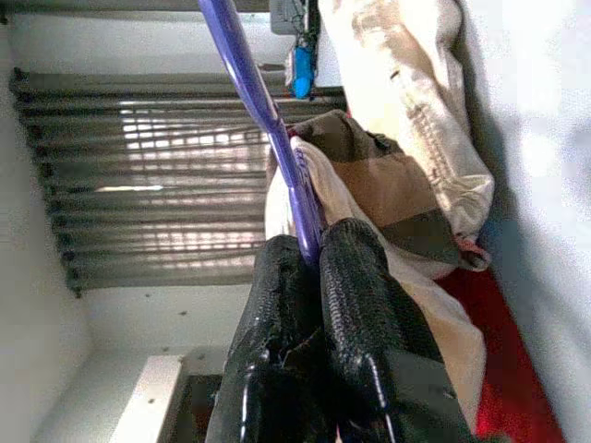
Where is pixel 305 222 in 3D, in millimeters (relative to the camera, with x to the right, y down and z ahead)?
(2, 1, 88)

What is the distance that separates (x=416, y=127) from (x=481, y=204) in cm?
7.5

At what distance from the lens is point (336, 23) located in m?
0.410

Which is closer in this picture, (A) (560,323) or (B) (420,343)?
(B) (420,343)

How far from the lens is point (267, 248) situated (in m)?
0.086

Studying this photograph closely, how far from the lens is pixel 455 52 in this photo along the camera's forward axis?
351 millimetres

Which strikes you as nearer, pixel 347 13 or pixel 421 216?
pixel 421 216

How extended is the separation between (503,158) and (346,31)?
21.5 centimetres

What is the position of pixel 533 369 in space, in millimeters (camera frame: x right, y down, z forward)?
(143, 92, 225)

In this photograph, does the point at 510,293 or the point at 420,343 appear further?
the point at 510,293

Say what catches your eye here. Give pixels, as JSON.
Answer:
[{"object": "purple bar", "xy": [277, 128]}]

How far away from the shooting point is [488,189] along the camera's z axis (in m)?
0.262

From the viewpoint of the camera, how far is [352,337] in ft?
0.195

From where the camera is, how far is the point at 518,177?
256mm

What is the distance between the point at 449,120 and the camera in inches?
11.09

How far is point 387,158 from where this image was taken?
0.866ft

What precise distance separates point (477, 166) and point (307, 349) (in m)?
0.251

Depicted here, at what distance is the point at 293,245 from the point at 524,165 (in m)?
0.230
